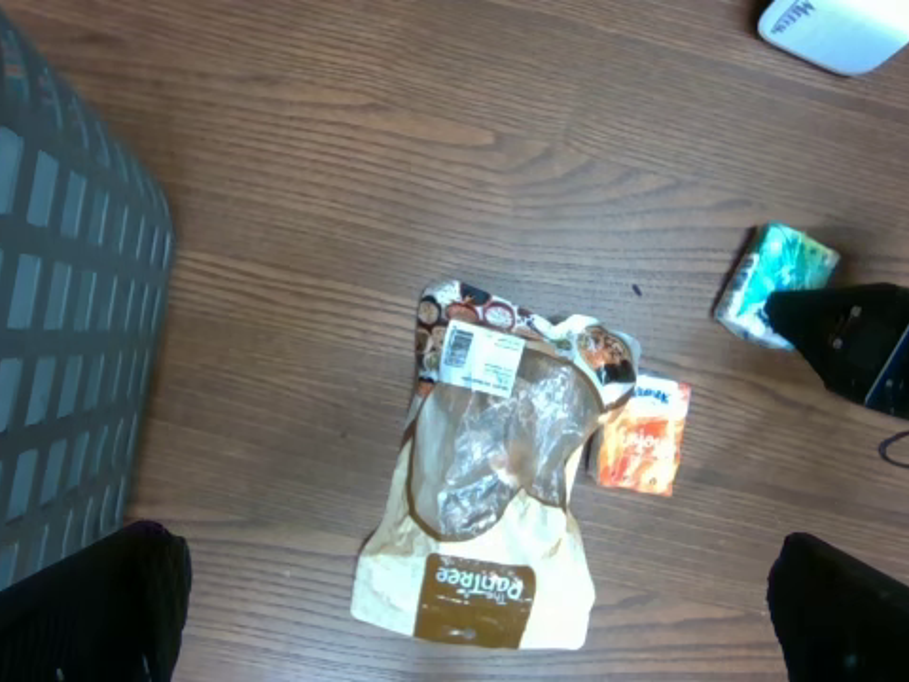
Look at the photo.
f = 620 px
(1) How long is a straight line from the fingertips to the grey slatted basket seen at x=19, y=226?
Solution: 20.3 cm away.
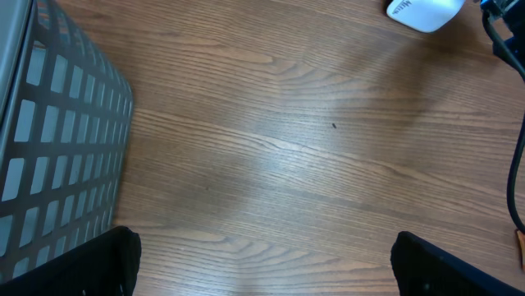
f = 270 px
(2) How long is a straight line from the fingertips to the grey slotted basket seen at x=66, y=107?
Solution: 20.2 cm away.
